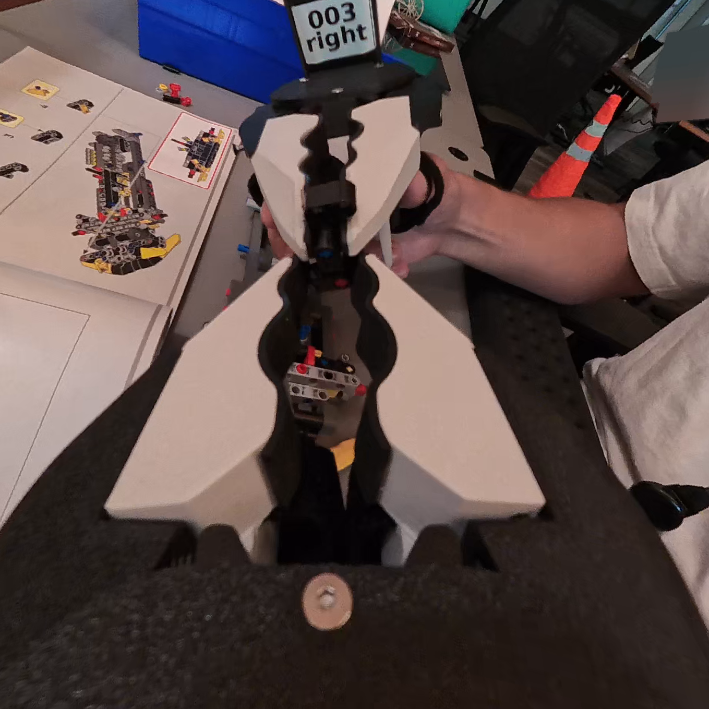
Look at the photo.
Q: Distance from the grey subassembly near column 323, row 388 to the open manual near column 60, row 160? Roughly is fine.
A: Approx. 248 millimetres.
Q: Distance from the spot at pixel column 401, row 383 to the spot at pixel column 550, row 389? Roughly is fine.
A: Approx. 291 millimetres.
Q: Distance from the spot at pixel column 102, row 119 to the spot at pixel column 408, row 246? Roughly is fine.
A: Approx. 275 millimetres.
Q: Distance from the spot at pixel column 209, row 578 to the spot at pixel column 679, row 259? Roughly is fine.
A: Approx. 449 millimetres.
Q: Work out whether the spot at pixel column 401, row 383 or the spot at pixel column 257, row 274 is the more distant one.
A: The spot at pixel column 257, row 274.
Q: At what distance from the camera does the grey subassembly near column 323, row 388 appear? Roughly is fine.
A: Approx. 242 millimetres.
